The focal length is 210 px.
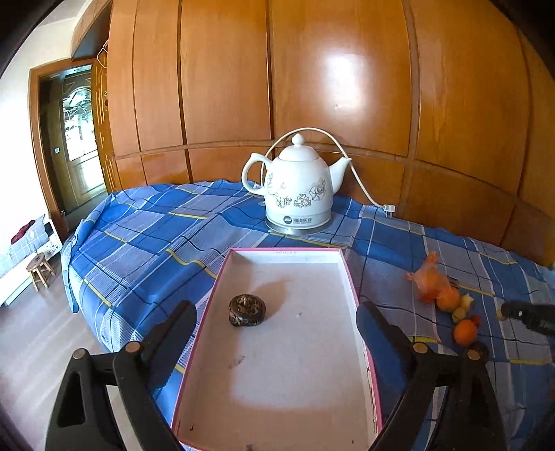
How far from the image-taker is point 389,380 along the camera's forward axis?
0.063m

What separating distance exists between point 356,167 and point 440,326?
0.433 metres

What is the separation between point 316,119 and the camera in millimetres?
493

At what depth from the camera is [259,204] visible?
1.804 ft

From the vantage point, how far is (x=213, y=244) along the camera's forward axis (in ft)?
1.359

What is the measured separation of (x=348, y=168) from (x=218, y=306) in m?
0.469

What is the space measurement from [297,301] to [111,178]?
2.613m

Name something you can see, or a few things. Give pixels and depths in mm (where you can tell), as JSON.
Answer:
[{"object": "pink-edged white box lid", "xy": [347, 279], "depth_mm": 292}, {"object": "orange plastic bag", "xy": [428, 281], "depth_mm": 260}, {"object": "white ceramic electric kettle", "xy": [295, 189], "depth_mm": 397}, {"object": "small stool", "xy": [37, 267]}, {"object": "wooden panelled wall", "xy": [312, 87], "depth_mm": 443}]

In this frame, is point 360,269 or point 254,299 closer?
point 254,299

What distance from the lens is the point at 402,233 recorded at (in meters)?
0.439

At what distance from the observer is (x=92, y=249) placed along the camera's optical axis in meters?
0.427

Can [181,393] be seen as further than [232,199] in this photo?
No

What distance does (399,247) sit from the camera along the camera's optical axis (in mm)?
388

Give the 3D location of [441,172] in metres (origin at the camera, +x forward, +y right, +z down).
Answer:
(0.408, 0.425, -0.180)

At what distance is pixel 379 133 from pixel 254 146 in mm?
371

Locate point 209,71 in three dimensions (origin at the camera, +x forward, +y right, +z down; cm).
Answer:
(51.4, -22.0, -56.6)

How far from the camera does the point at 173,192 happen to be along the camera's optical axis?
70.1 centimetres

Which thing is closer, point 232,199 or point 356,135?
point 356,135
